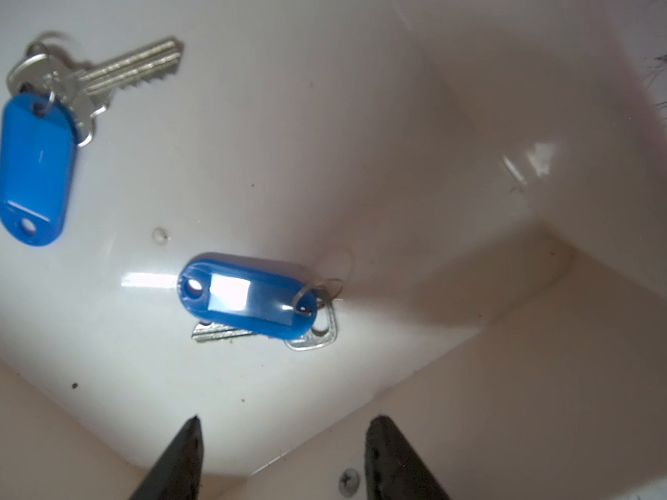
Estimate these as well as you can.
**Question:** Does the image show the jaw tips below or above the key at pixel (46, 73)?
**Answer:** Below.

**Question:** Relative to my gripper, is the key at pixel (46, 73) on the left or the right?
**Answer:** Left.

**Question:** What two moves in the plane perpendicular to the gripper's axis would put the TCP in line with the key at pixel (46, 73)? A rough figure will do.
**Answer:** 0.07 m to the left; 0.08 m up.

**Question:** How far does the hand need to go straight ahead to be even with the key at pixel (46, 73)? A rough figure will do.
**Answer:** 0.05 m.

